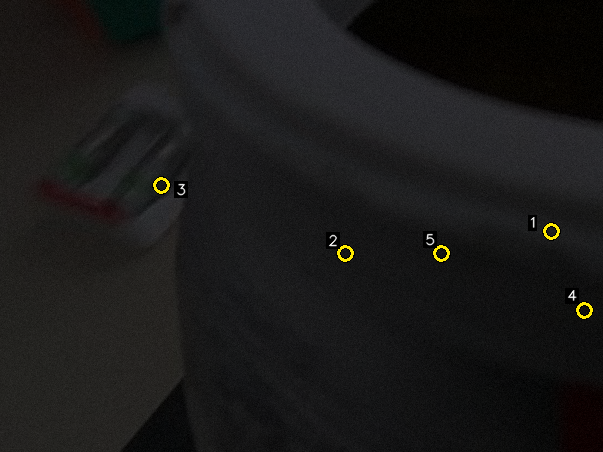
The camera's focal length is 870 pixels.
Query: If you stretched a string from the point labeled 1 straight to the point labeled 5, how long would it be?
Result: Going straight from the point labeled 1 to the point labeled 5 covers 0.7 cm.
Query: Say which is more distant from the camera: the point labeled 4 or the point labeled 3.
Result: Of the point labeled 4 and the point labeled 3, the camera is farther from the point labeled 3.
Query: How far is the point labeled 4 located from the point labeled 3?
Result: The segment joining the point labeled 4 and the point labeled 3 has a length of 26.8 cm.
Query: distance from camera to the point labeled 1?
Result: The point labeled 1 has a depth from the camera of 4.9 cm.
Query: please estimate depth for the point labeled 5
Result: The z-distance from the camera to the point labeled 5 is 5.2 cm.
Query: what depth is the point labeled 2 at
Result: The distance between the lens and the point labeled 2 is 5.5 cm.
